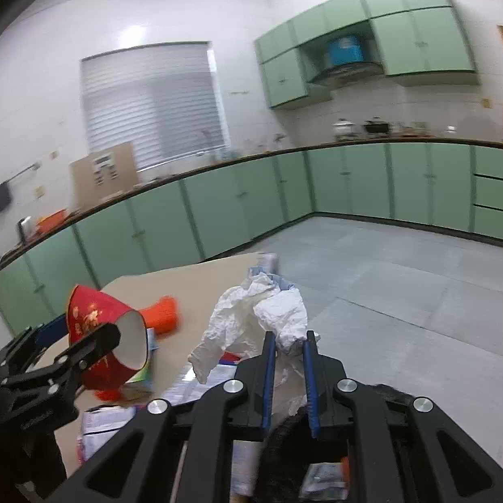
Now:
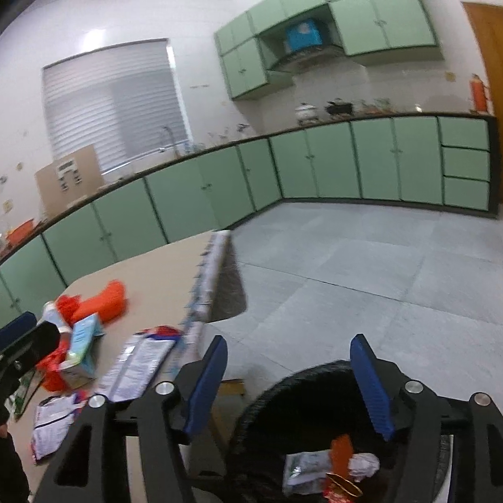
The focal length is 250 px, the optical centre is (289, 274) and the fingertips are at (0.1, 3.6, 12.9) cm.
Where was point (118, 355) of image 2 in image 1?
[179, 373]
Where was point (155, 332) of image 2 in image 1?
[220, 356]
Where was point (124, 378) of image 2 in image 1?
[189, 397]
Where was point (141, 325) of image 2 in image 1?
[196, 343]
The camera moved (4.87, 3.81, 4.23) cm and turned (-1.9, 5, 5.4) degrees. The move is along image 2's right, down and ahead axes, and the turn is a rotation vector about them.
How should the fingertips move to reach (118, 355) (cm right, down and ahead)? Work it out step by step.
Same point in image 1: (179, 373)
Lens distortion: too large to triangulate
Estimated depth ~ 24.7 cm
Right of the camera ~ -21.5 cm
Down from the camera ~ 10.1 cm
From the fingertips = (right, down, depth) - fingertips = (-21.5, 10.1, 24.7) - (0.1, 3.6, 12.9) = (-21.6, 6.5, 11.8) cm
Would closing now pinch that exact spot? no
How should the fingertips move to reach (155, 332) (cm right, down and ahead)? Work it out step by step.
Same point in image 1: (220, 356)
Lens distortion: too large to triangulate
Estimated depth ~ 25.5 cm
Right of the camera ~ -15.6 cm
Down from the camera ~ 6.6 cm
From the fingertips = (right, down, depth) - fingertips = (-15.6, 6.6, 25.5) - (0.1, 3.6, 12.9) = (-15.7, 3.0, 12.6) cm
Would closing now pinch that exact spot? no
